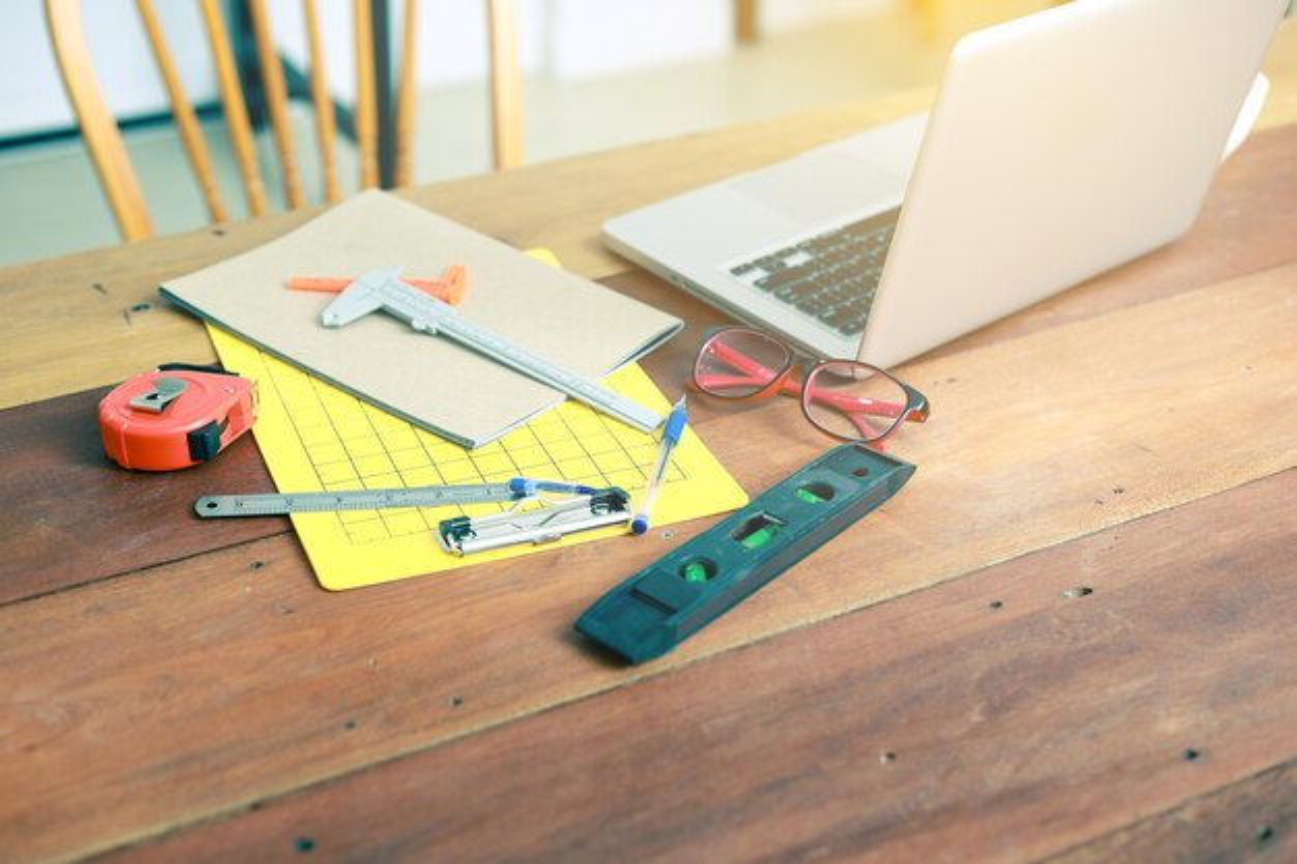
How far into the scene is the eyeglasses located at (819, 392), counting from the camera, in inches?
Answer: 49.0in
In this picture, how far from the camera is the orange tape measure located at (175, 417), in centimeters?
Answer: 115.8cm
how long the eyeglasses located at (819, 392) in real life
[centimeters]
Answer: 12.6cm
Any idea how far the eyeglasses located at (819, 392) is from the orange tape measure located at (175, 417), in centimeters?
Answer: 33.6cm
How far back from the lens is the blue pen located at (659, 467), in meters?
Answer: 1.180m
